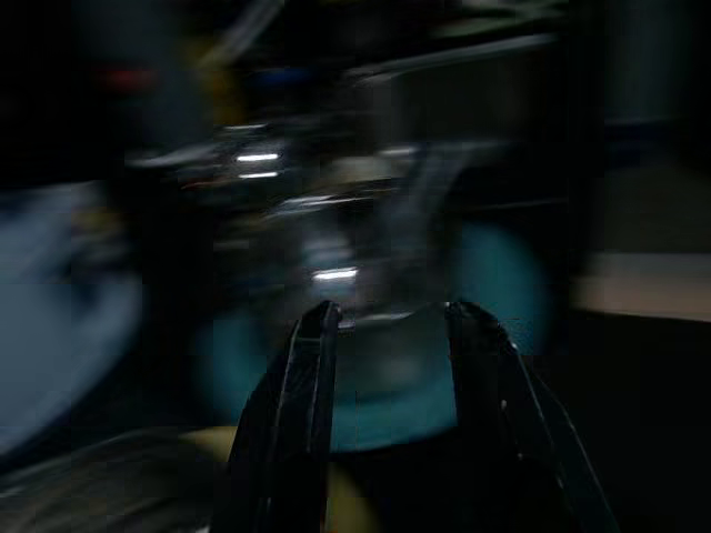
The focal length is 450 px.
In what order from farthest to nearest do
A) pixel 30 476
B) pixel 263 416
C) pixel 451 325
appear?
pixel 30 476 > pixel 451 325 > pixel 263 416

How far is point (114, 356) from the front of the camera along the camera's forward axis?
1.155 feet

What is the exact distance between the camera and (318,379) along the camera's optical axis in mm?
80

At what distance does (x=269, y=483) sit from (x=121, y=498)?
0.640 ft

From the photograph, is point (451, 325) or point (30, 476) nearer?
point (451, 325)

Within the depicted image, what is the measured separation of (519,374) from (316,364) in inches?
1.41

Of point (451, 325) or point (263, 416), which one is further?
point (451, 325)

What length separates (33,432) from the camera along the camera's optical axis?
30.7 cm

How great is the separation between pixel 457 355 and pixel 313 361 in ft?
0.098

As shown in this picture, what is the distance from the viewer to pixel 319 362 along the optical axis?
8.3cm

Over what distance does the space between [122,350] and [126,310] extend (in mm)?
52

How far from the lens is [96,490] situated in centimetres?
21.1

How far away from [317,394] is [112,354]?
1.115ft

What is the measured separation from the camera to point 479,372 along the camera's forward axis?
82 mm

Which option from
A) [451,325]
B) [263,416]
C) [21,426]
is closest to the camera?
[263,416]

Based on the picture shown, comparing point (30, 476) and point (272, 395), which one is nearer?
point (272, 395)

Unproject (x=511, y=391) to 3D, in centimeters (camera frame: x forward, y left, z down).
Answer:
(7.6, -2.6, 2.2)

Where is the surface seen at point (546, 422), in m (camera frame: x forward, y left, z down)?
(0.071, -0.030, 0.025)

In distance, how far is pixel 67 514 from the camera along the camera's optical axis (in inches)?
8.03

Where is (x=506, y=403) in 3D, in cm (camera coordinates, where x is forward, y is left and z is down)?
(7.4, -2.4, 2.3)

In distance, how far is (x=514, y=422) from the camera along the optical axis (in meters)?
0.071

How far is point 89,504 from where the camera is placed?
0.208 metres

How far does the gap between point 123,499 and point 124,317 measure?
21.1 centimetres
